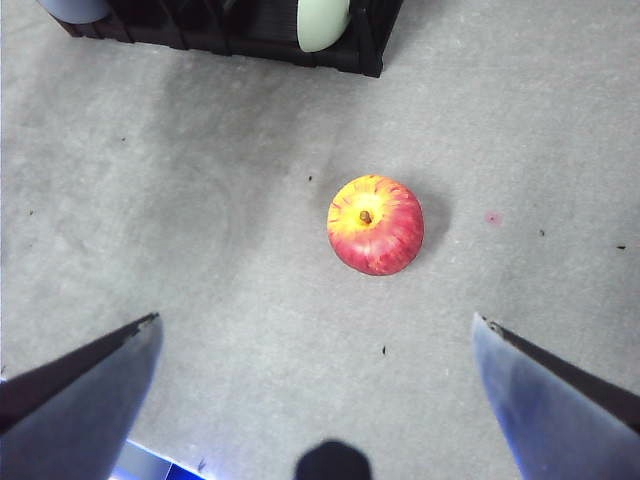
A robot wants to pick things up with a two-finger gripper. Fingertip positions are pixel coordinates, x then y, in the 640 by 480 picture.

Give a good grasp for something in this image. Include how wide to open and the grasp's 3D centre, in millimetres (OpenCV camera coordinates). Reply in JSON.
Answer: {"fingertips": [[321, 253], [434, 210]], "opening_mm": 90, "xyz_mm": [37, -5, 337]}

